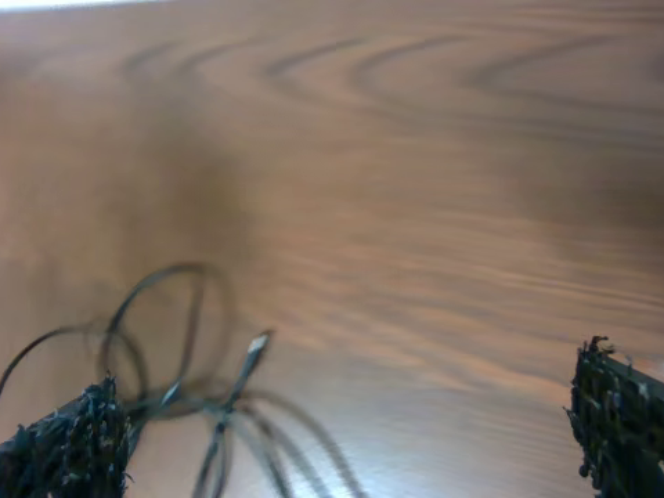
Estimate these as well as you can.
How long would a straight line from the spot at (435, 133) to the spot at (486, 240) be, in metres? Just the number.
0.101
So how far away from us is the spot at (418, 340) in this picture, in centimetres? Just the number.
33.1
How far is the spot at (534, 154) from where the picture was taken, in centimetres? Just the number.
33.9
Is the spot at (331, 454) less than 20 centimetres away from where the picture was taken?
Nope
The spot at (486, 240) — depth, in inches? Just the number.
13.2
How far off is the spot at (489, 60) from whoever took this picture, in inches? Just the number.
14.6
